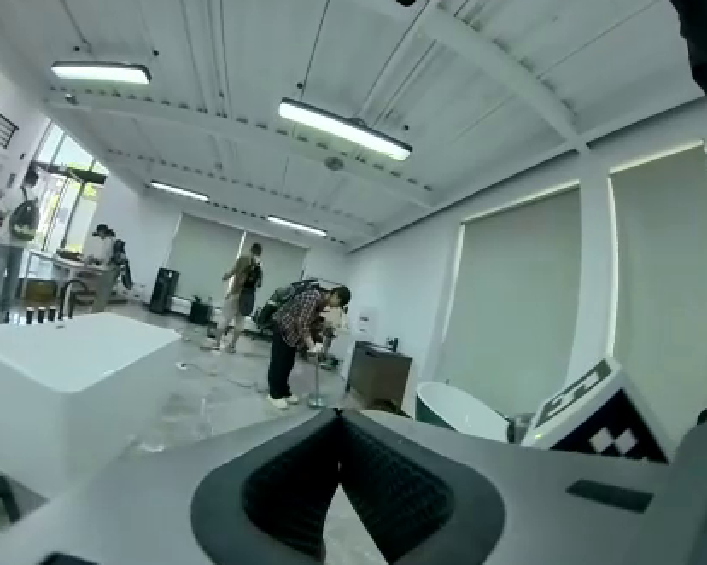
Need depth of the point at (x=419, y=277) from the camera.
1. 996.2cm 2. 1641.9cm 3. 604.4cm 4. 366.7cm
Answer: 4
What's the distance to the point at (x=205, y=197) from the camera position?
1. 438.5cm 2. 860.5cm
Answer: 1
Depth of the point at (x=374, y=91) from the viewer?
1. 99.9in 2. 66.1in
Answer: 2
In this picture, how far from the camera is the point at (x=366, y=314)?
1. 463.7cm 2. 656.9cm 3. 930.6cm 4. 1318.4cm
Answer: 1
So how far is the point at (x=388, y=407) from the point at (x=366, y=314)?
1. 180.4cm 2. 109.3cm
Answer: 1
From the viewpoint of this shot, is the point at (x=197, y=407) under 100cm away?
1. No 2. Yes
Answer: 1
